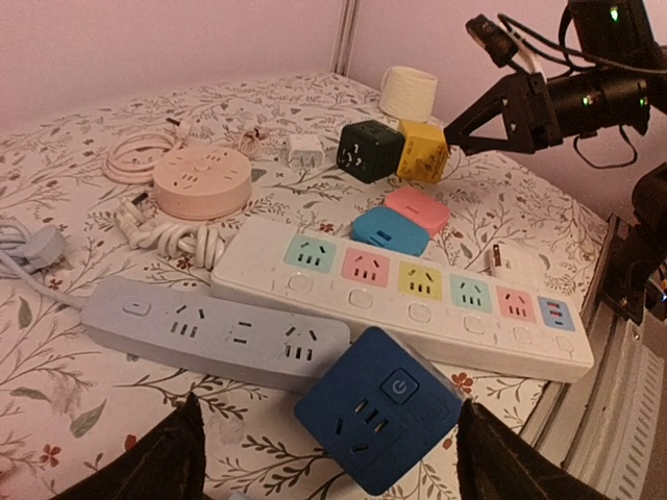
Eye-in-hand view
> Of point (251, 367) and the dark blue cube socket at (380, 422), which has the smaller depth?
dark blue cube socket at (380, 422)
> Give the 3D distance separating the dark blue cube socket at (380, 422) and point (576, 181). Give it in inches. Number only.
25.2
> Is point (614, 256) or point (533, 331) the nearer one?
point (533, 331)
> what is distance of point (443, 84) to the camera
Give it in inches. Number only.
27.1
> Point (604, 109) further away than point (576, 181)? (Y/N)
N
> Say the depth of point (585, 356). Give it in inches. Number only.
8.6
